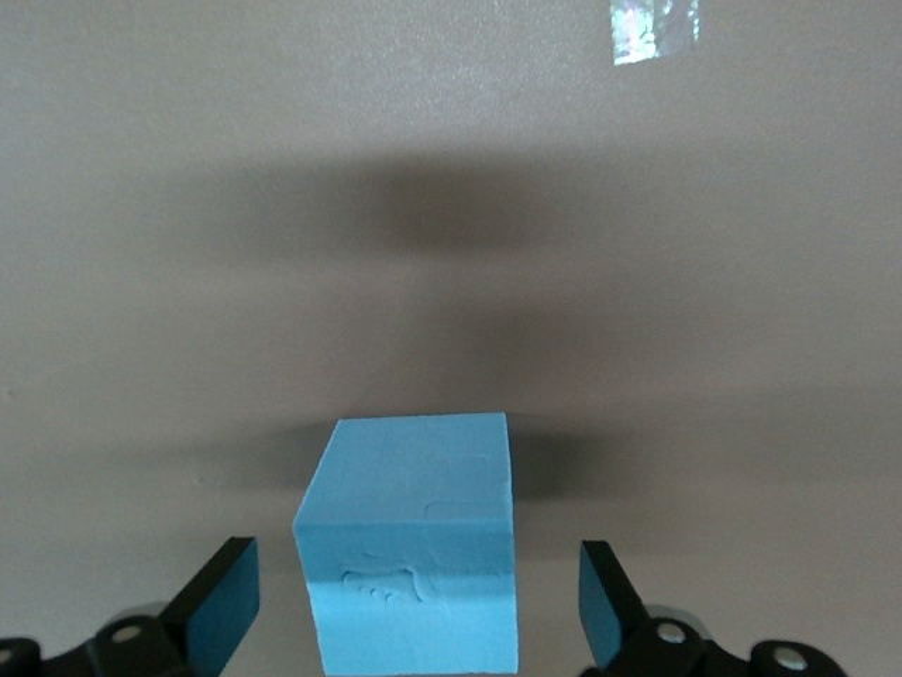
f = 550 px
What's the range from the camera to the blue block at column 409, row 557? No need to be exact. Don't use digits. fourteen centimetres
